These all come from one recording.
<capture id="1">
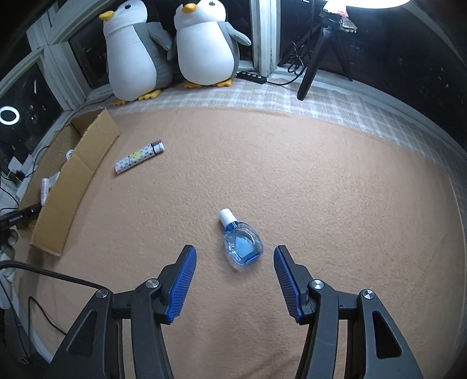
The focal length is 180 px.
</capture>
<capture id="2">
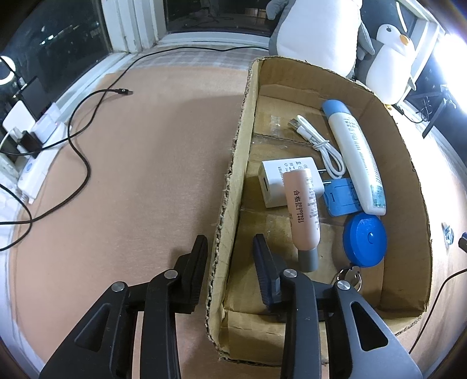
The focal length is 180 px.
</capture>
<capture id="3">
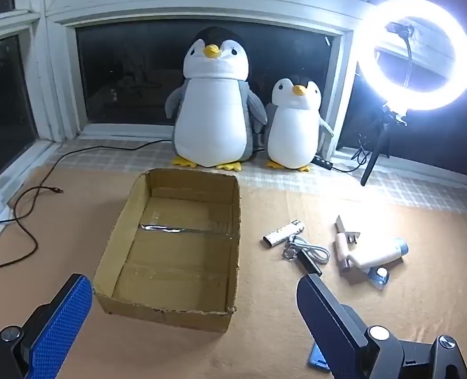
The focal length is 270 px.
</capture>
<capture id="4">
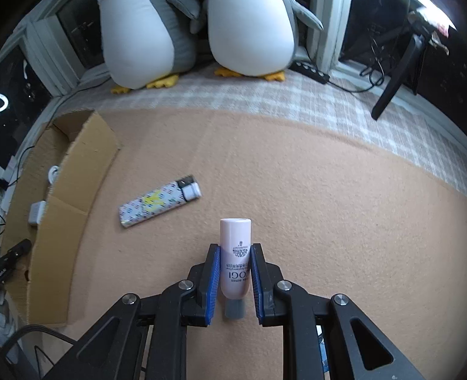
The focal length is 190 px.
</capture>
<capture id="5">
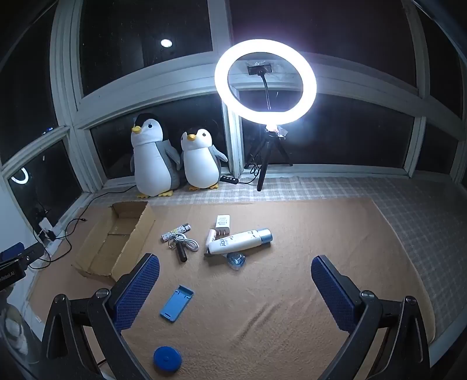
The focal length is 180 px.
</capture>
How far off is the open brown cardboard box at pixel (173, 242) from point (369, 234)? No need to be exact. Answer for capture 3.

370 millimetres

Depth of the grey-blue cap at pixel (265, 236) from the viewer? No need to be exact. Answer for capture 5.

397 millimetres

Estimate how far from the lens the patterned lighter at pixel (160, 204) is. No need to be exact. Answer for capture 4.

154 millimetres

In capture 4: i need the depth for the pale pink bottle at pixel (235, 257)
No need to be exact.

106 millimetres

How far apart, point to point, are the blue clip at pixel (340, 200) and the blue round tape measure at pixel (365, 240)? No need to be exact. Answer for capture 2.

45 millimetres

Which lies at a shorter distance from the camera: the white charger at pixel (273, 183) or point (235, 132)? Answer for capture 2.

the white charger at pixel (273, 183)

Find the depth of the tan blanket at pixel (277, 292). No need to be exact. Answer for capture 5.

311 millimetres

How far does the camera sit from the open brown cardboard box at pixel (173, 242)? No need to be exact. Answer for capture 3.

415 millimetres

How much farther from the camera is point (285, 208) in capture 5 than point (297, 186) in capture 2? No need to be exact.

403 millimetres

